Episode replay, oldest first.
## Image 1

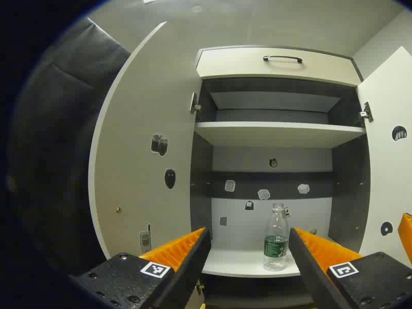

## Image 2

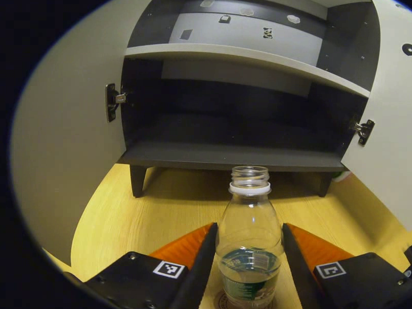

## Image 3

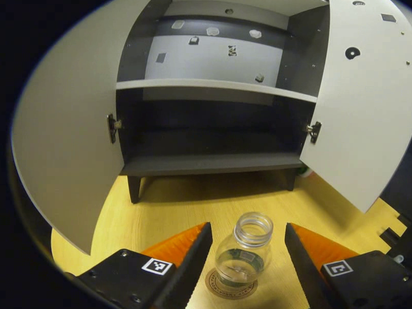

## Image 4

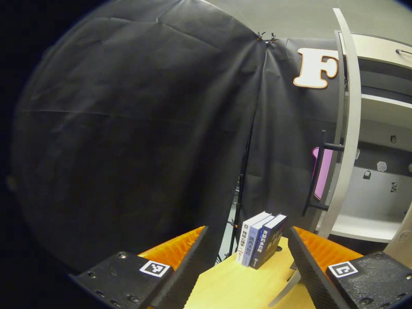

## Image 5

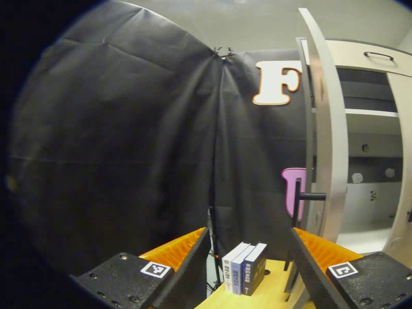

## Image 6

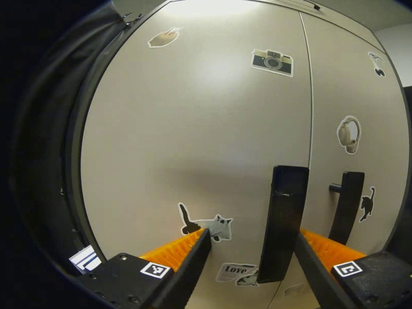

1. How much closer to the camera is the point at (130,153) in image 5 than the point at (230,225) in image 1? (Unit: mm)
155 mm
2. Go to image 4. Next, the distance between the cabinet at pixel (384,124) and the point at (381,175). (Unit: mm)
239 mm
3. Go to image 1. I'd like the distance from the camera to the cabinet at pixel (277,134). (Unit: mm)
422 mm
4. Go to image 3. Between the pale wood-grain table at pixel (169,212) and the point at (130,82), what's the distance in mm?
321 mm
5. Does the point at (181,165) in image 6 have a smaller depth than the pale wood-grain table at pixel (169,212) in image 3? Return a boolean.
true
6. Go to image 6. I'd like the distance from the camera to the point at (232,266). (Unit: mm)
139 mm
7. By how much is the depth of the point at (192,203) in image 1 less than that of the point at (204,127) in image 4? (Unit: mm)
145 mm
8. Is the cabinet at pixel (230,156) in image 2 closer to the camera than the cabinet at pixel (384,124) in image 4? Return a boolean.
true
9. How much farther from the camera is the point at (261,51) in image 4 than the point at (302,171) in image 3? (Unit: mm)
266 mm
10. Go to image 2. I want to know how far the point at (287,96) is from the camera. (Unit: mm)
429 mm
